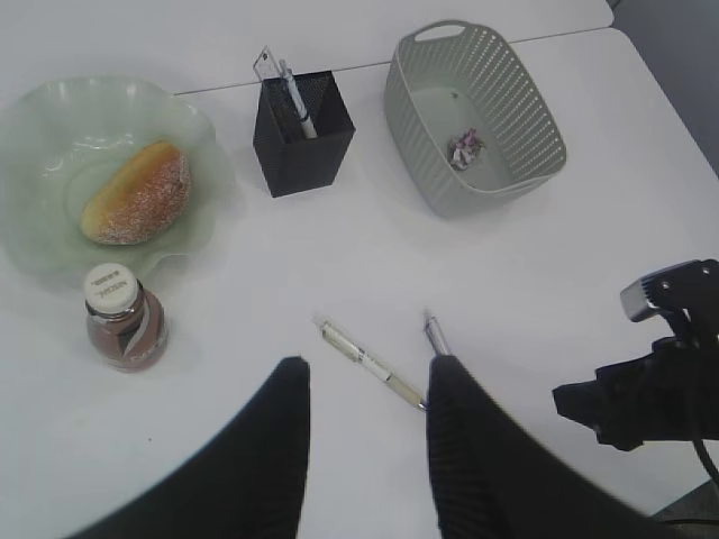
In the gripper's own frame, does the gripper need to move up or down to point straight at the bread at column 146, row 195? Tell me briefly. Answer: You'd move down.
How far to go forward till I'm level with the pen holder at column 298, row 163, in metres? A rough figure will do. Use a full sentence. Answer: For the fingertips to be even with the pen holder at column 298, row 163, the arm must advance 0.44m.
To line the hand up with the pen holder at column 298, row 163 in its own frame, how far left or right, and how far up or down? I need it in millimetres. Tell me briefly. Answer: It's 67mm left and 41mm down.
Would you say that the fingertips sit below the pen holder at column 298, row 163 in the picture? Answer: Yes.
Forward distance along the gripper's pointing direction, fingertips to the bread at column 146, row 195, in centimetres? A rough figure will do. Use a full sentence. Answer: The approach depth from the fingertips to the bread at column 146, row 195 is about 38cm.
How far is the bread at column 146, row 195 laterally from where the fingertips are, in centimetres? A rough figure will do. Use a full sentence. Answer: Relative to the jaws, the side-to-side position of the bread at column 146, row 195 is 20cm left.
